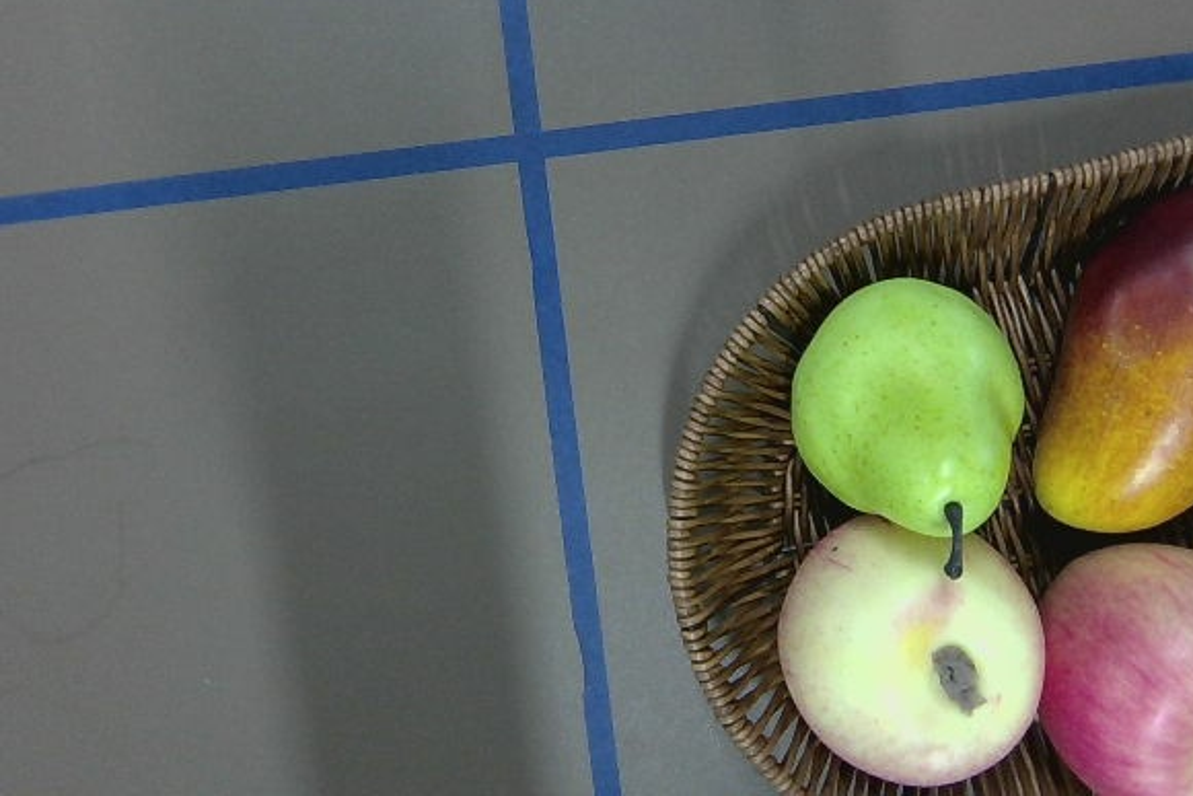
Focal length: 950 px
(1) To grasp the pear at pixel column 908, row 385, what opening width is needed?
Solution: Looks like 7 centimeters.
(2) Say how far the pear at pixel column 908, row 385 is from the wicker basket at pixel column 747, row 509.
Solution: Roughly 9 centimeters in a straight line.
